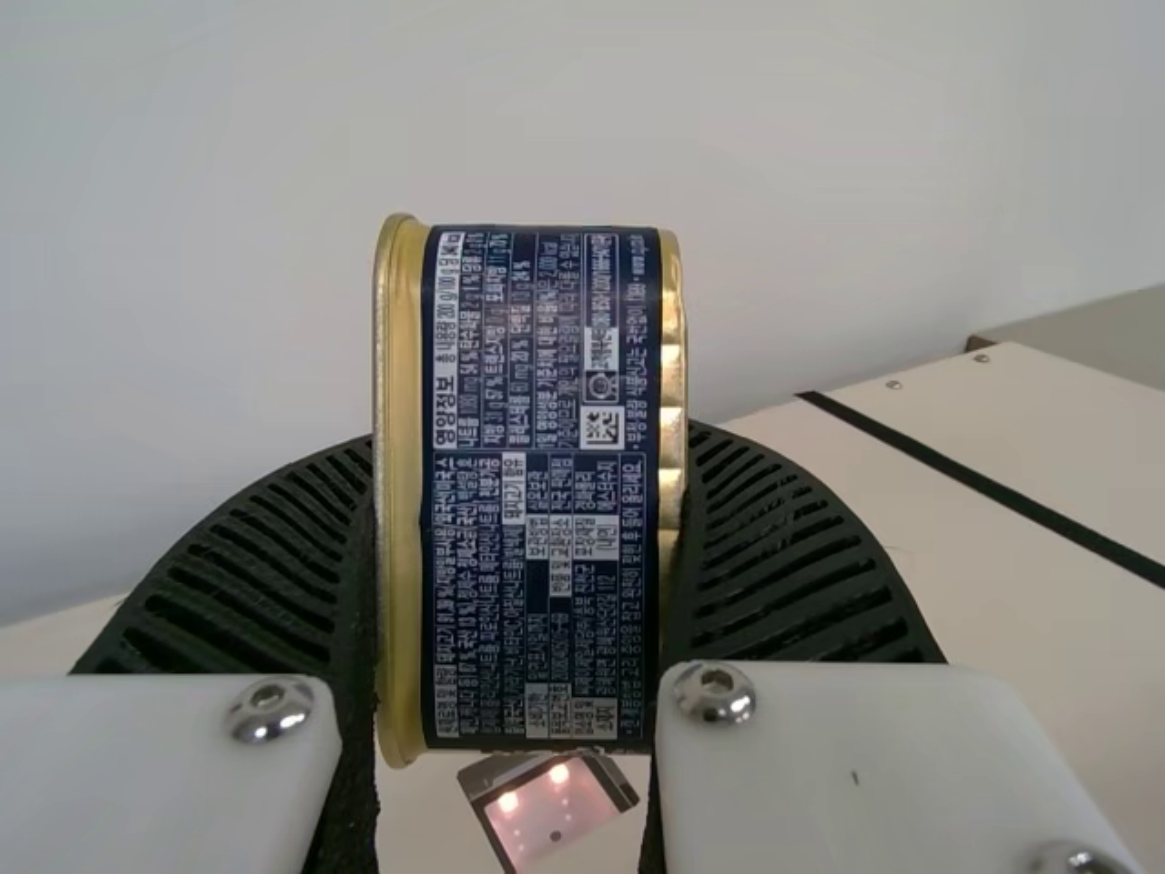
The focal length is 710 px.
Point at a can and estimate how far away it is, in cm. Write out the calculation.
Location: (532, 345)
Endpoints: (529, 226), (529, 749)
Size in the image = 749 - 226 = 523 px
True size ≈ 7.8 cm
Distance = focal length * true size / size in the image = 710 * 7.8 / 523 = 10.6 cm
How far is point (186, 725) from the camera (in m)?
0.063
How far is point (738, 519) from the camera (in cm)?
10.2
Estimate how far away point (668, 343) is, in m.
0.104
